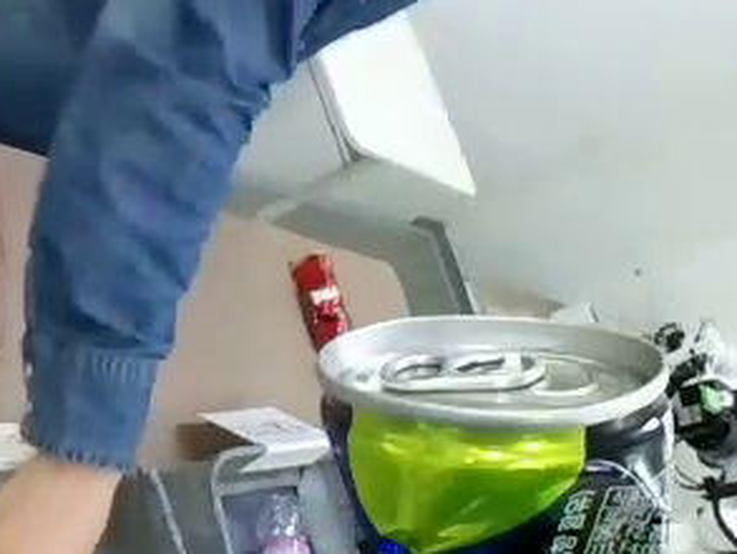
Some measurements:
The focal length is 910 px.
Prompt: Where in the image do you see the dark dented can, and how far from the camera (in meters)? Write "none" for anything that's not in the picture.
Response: (494,391), 0.12 m

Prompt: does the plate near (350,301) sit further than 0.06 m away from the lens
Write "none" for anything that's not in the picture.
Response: none

